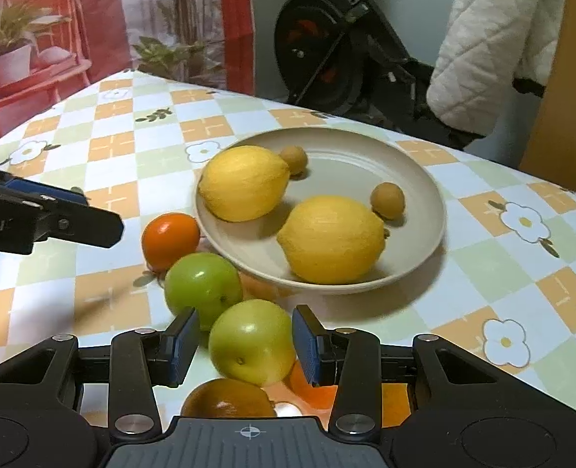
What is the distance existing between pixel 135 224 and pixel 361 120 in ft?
3.977

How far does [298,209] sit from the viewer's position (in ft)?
0.765

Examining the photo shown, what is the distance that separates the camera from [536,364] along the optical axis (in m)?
0.201

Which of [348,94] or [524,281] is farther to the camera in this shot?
[348,94]

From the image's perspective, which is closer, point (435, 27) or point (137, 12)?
point (137, 12)

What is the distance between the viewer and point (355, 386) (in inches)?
2.83

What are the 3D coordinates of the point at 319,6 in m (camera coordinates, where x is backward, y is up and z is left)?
(-1.061, 0.735, -0.122)

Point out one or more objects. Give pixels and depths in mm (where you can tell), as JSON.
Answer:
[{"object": "darker orange fruit", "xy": [313, 389]}, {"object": "beige plate", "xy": [423, 197], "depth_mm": 297}]

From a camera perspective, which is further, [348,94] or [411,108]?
[348,94]

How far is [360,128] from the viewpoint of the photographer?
1.388 ft

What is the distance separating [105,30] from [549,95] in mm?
977

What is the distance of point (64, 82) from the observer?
792mm

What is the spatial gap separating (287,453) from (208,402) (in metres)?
0.112

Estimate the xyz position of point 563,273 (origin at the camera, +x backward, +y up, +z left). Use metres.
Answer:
(-0.258, -0.035, -0.238)

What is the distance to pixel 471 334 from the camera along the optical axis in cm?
22.2

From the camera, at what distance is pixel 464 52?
596 millimetres

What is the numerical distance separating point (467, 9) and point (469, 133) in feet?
0.840

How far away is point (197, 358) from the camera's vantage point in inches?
8.20
